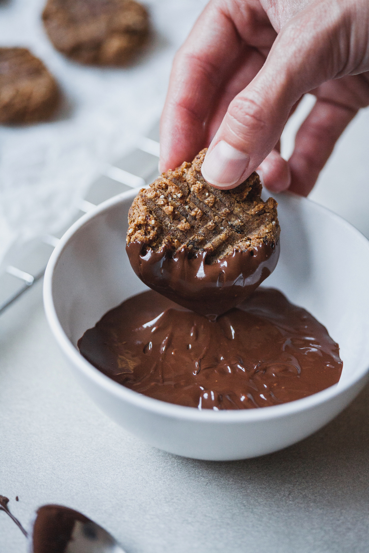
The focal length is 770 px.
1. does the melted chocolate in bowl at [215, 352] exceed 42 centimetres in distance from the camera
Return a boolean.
false
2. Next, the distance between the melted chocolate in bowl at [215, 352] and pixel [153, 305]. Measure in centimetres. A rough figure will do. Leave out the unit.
4
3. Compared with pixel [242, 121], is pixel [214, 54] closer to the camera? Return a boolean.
false
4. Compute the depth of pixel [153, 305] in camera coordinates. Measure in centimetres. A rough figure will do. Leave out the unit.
35
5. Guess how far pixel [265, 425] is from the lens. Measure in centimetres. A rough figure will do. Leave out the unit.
26
